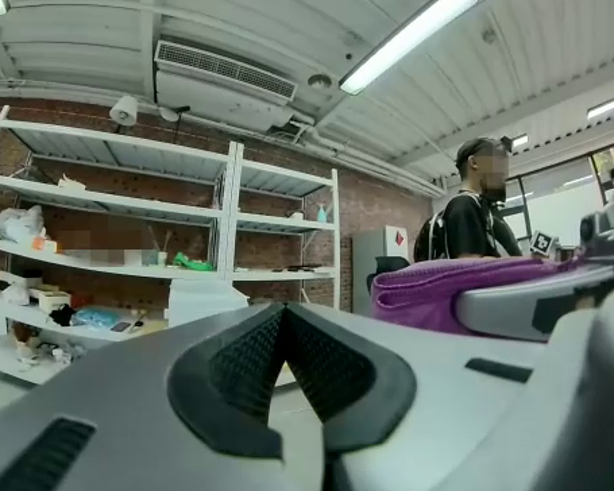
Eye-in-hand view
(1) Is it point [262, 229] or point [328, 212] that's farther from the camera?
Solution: point [328, 212]
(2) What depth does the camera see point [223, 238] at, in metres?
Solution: 1.30 metres
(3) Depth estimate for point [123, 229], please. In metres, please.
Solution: 1.39 metres
